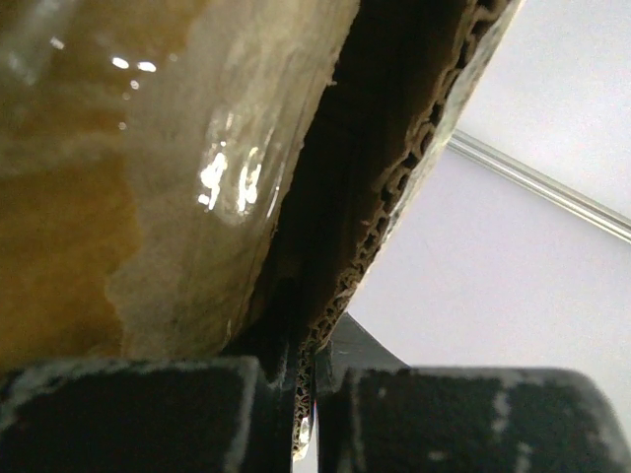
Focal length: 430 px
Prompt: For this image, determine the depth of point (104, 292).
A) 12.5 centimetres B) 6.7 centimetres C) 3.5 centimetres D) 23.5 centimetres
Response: B) 6.7 centimetres

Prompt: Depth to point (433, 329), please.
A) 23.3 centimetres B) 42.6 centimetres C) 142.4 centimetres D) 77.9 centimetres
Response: D) 77.9 centimetres

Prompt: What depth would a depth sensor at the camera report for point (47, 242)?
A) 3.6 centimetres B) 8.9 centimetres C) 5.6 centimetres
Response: C) 5.6 centimetres

